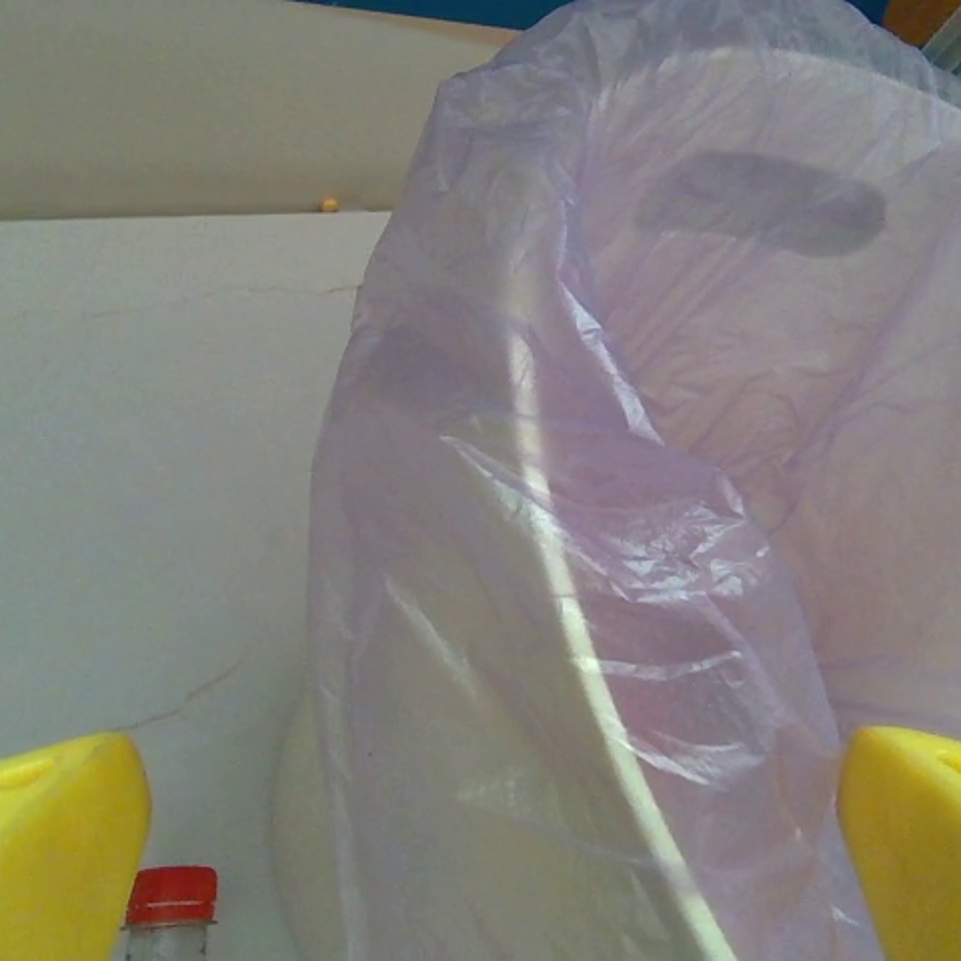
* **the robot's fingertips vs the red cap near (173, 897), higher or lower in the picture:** higher
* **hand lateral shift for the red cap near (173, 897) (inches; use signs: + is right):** -4.3
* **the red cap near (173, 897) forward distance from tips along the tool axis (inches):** 4.4
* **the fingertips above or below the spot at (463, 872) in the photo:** above
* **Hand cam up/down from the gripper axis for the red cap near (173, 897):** down
